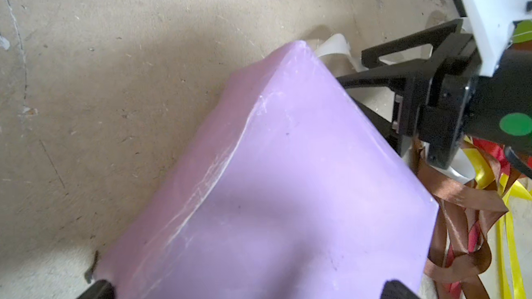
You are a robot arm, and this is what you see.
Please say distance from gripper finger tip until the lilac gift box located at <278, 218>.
3.1 cm

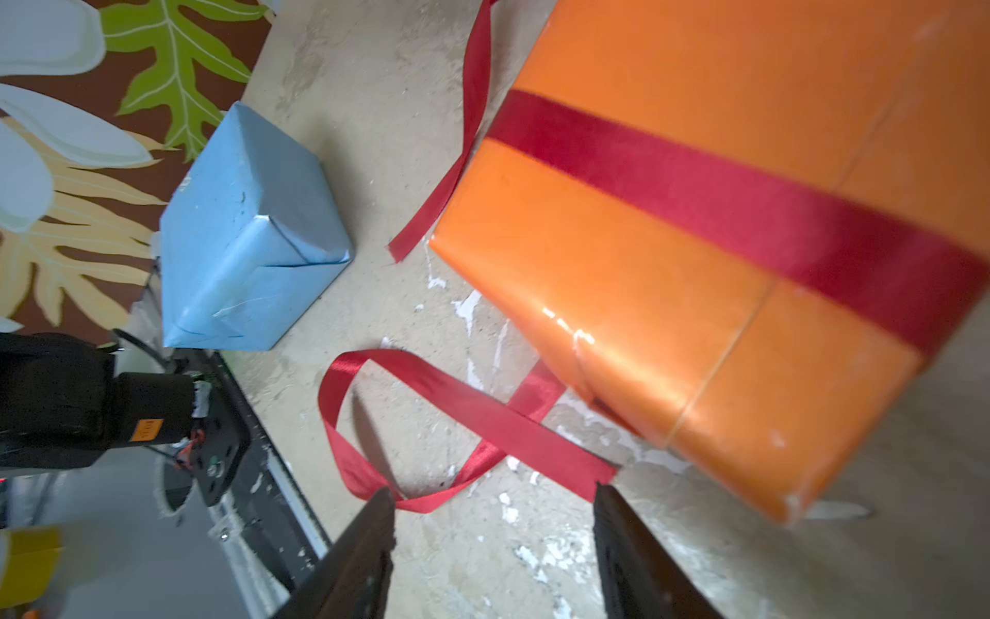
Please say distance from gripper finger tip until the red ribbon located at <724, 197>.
9.6 cm

